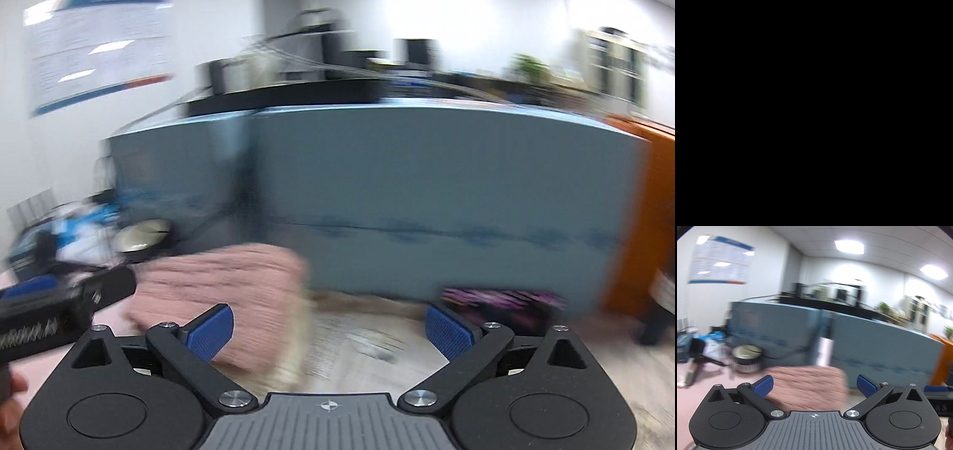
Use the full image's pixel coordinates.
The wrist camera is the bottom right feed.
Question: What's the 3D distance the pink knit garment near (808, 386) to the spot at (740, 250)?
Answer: 244.8 cm.

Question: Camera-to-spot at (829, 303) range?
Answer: 42.9 cm.

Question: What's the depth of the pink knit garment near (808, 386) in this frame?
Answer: 30.2 cm.

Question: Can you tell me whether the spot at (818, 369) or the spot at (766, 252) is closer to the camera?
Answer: The spot at (818, 369).

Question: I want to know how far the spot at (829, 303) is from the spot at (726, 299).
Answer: 201.8 cm.

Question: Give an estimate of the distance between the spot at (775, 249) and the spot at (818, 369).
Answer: 310.5 cm.

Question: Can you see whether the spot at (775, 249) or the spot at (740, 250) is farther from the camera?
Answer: The spot at (775, 249).

